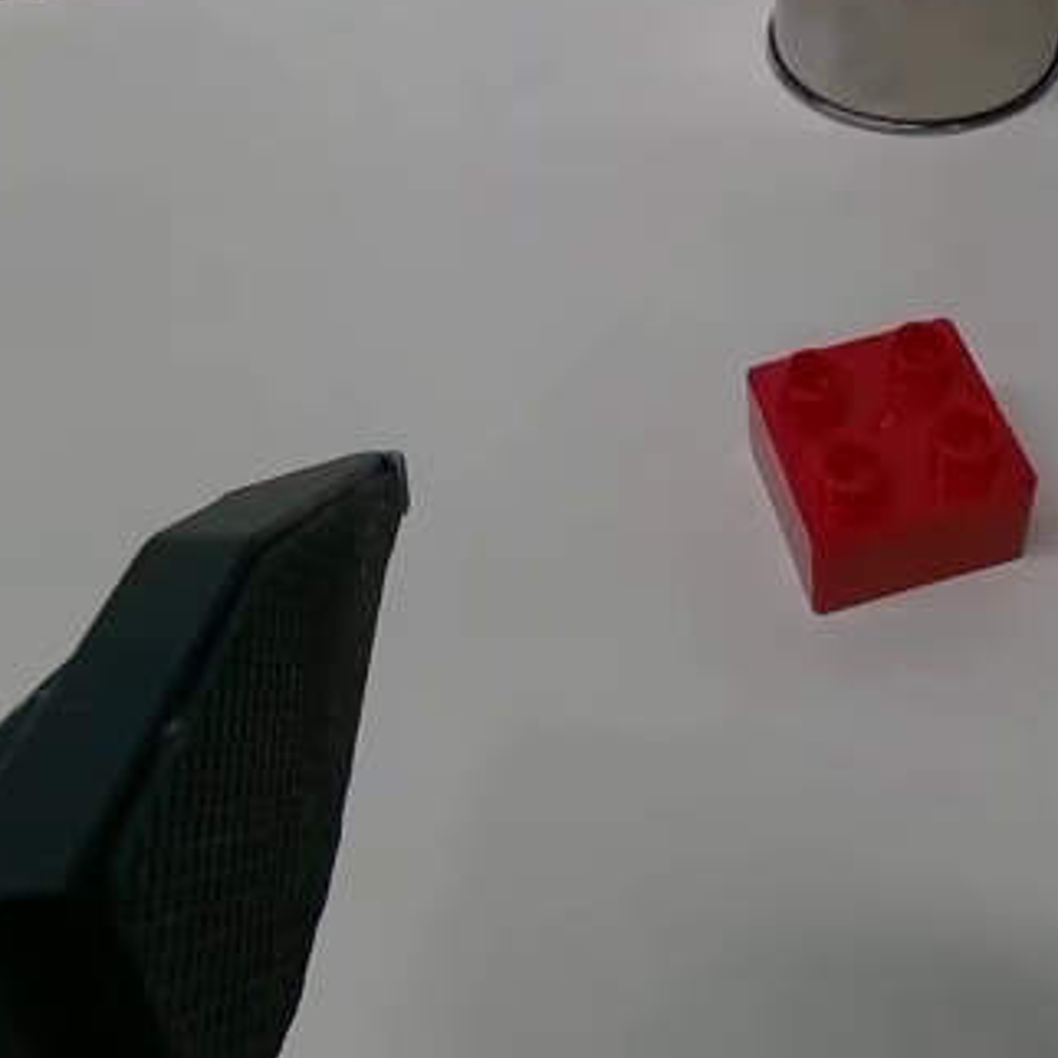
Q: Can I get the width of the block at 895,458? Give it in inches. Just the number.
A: 1.3
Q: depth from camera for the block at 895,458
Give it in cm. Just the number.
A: 17.6
